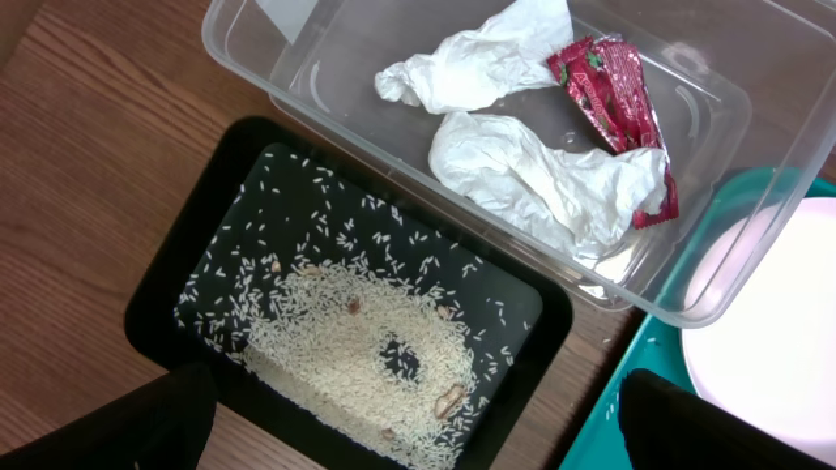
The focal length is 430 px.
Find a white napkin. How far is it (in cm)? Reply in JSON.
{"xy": [486, 64], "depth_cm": 29.0}
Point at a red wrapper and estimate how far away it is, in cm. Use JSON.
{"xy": [596, 65], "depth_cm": 28.1}
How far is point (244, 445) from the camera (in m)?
0.327
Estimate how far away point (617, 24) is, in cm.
30.5
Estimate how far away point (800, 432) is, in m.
0.300
